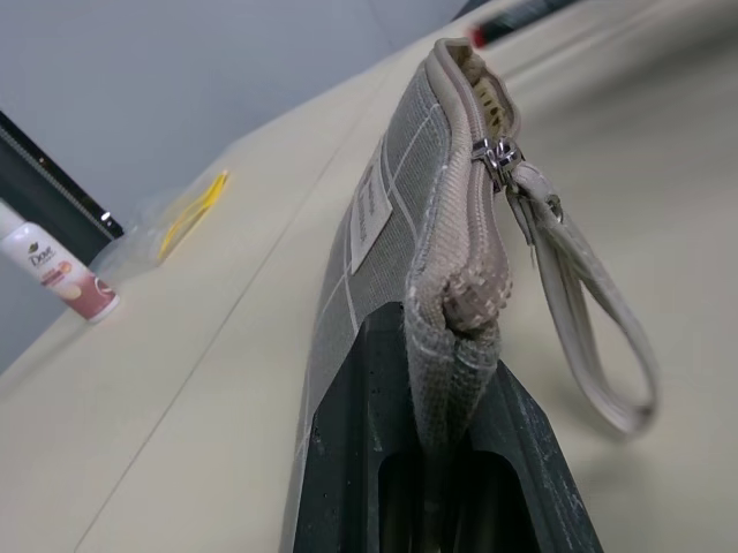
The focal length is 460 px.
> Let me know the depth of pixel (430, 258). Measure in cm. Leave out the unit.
7
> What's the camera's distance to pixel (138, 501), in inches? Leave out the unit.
9
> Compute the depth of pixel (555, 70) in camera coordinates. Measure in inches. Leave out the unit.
13
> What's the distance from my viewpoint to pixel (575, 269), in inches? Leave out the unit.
4
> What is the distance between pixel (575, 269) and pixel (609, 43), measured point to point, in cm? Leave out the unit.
29
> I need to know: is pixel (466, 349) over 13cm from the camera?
No
